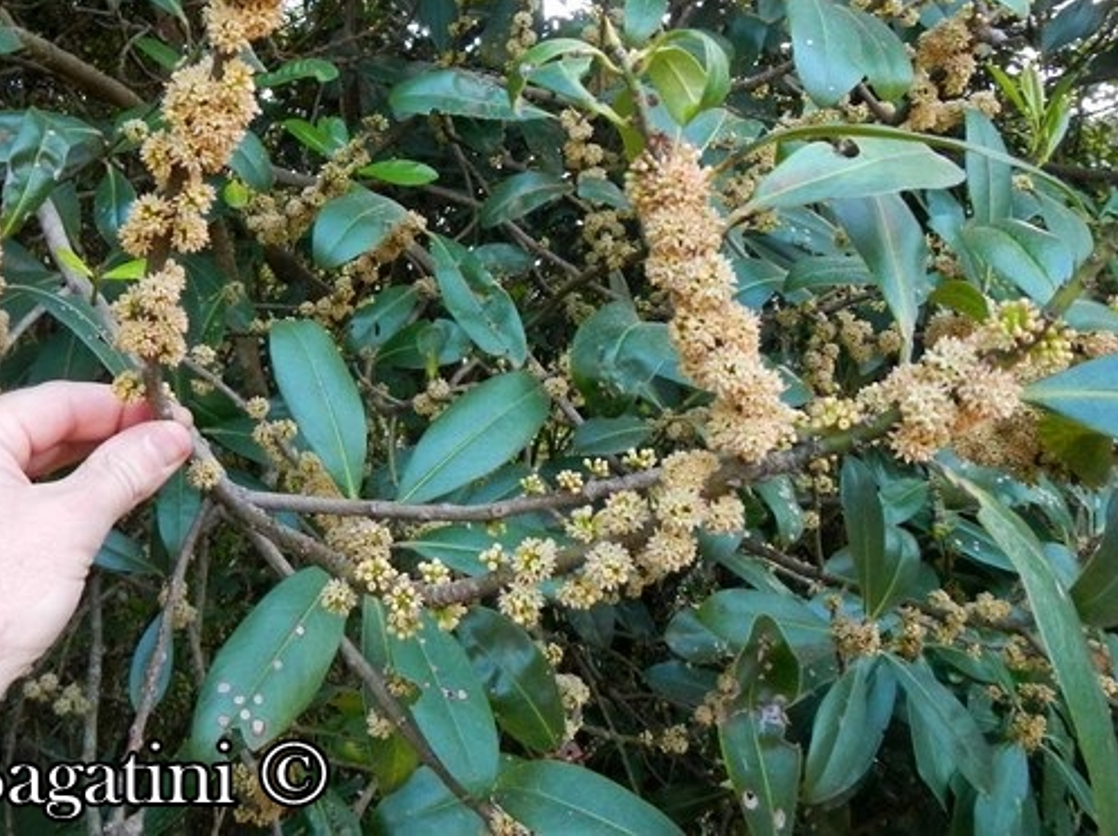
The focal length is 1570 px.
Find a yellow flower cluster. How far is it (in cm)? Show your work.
Location: (707, 304)
Edges: (651, 144), (761, 457)
Size in pixels = √((761 − 651)² + (457 − 144)²) = 332 px
Real size ≈ 11.4 cm
Depth = focal length × real size / size in pixels = 1570 × 11.4 / 332 = 53.9 cm
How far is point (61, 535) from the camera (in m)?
0.563
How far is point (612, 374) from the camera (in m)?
0.743
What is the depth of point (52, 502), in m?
0.565
